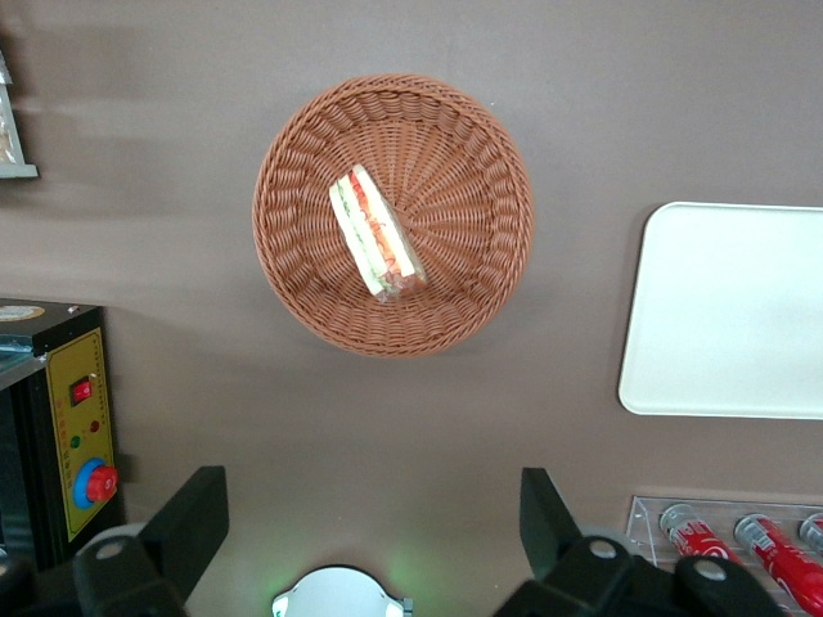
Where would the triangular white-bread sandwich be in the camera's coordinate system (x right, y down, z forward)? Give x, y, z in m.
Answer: (-0.023, -0.045, 0.467)
